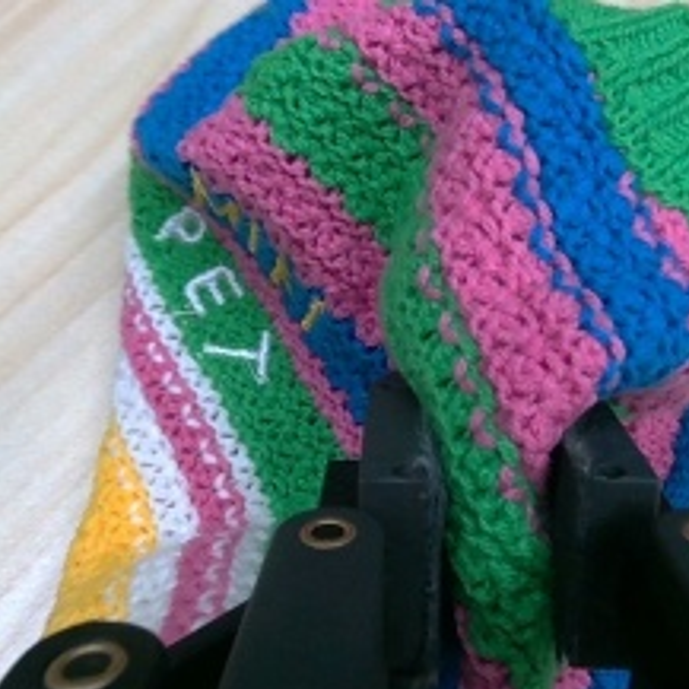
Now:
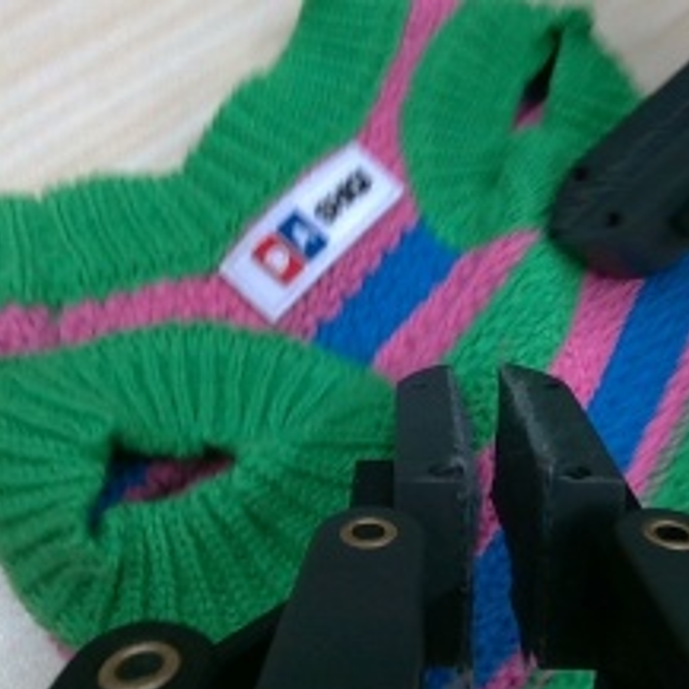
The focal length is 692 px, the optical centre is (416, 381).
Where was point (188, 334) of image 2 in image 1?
hidden
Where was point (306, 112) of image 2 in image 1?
hidden
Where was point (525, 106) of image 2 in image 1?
out of view
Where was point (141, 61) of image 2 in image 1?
hidden
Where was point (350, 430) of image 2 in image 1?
hidden
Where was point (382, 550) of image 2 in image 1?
on the gripper
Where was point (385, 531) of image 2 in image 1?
on the gripper
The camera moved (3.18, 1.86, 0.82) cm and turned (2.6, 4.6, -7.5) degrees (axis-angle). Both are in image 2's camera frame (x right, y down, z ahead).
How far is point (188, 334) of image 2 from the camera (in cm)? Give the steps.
Match in image 1: hidden, so can't triangulate
Depth ≈ 10.1 cm
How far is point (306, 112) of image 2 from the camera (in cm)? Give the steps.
Match in image 1: hidden, so can't triangulate
Depth ≈ 13.0 cm
